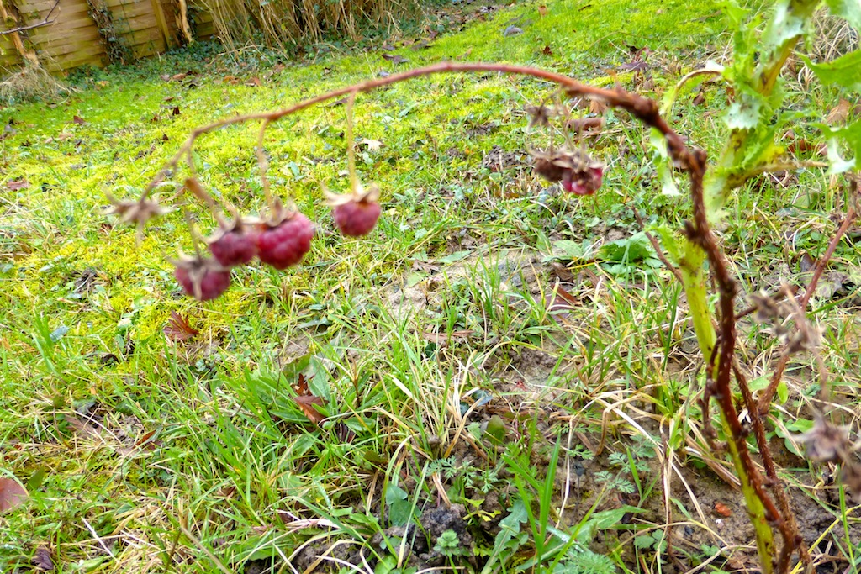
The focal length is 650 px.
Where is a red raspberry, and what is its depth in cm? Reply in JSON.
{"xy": [286, 242], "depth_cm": 18.8}
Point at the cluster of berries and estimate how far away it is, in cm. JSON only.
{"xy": [270, 242], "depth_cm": 18.7}
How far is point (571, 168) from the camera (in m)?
0.207
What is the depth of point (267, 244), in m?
0.188
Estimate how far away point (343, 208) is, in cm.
19.1
